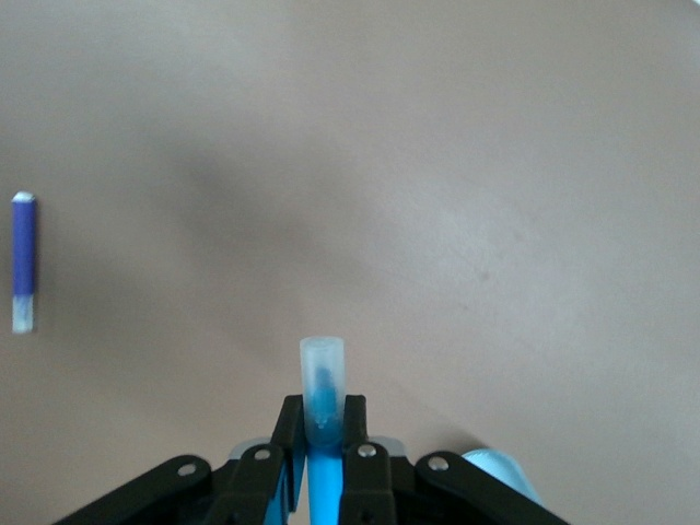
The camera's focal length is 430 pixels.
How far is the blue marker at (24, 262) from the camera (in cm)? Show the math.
Physical size ≈ 13.5 cm
Edges: (24, 191), (24, 333)
Apparent size = 333 - 191 = 142 px
Distance from the camera = focal length × physical size / apparent size = 430 × 13.5 / 142 = 40.9 cm
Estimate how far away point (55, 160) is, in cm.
38.6
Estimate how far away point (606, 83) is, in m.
0.363
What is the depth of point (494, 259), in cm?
38.9
